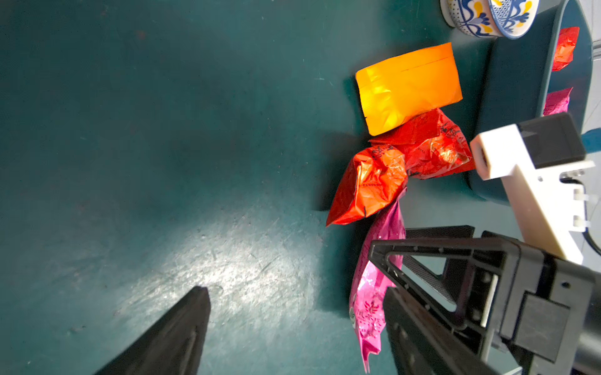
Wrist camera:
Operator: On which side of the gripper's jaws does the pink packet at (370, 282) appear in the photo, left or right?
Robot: right
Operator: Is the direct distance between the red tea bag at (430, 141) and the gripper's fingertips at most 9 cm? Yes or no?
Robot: no
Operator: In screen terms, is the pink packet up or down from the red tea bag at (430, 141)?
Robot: down
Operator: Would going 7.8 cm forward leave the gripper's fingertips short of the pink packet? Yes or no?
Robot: no
